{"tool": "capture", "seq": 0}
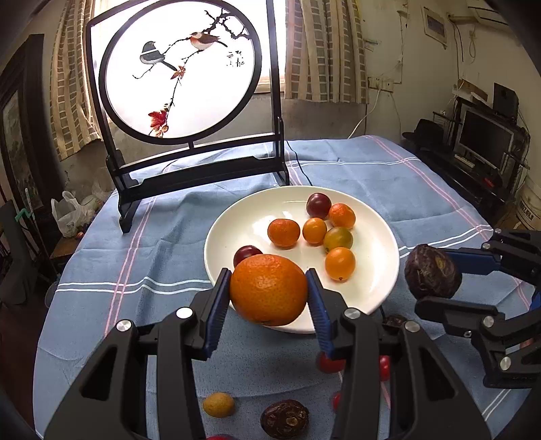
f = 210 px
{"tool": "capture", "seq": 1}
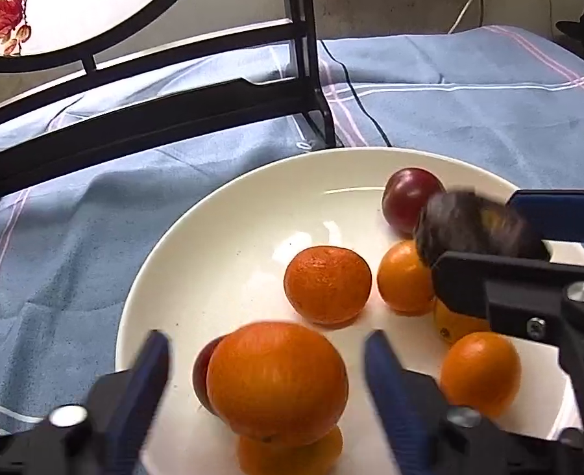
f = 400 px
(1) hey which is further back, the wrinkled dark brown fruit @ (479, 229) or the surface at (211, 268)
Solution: I'd go with the surface at (211, 268).
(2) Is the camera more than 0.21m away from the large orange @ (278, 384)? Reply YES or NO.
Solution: NO.
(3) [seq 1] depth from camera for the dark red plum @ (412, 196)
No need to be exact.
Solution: It's about 0.23m away.
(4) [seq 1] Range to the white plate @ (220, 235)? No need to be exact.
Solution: I'd say 0.24m.
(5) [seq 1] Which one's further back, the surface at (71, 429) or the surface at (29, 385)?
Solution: Probably the surface at (29, 385).
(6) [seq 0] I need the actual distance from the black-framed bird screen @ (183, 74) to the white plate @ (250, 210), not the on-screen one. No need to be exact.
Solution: Around 0.27m, point to point.
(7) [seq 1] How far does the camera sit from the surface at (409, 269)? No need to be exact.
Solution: Looks like 0.19m.
